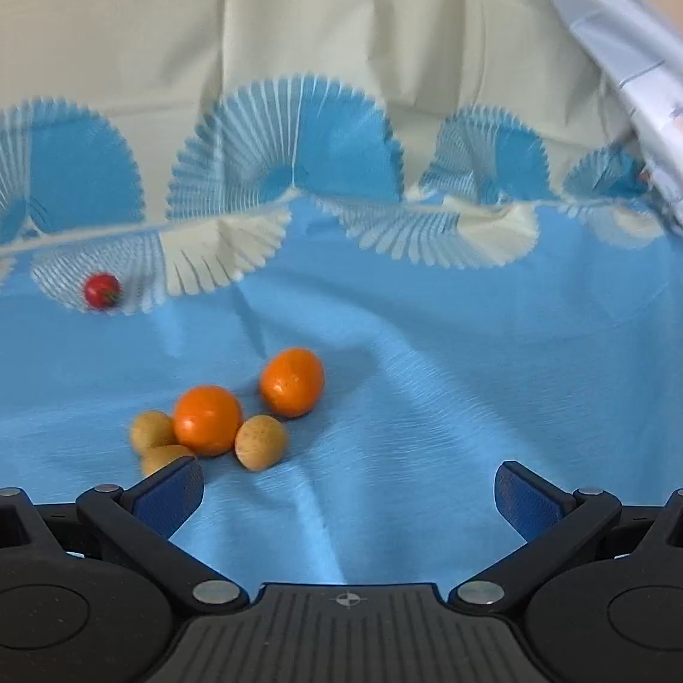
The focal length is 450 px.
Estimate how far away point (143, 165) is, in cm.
40.4
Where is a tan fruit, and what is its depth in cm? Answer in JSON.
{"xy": [263, 437], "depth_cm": 21.7}
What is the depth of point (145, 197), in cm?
41.7
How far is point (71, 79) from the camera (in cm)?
33.1
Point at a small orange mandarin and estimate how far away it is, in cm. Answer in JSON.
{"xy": [293, 378], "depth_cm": 24.3}
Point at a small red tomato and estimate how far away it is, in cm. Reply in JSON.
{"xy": [102, 291], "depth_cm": 31.0}
